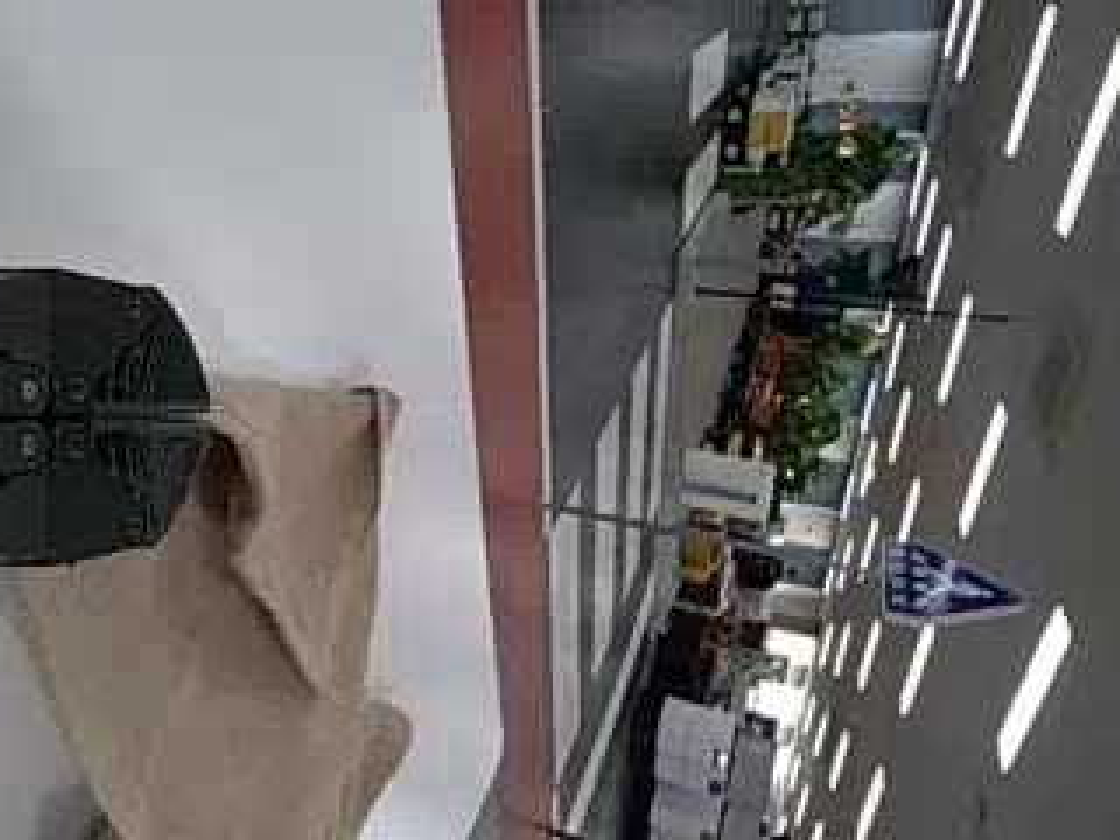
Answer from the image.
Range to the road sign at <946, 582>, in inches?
118.6 inches

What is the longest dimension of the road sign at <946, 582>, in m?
0.431 meters

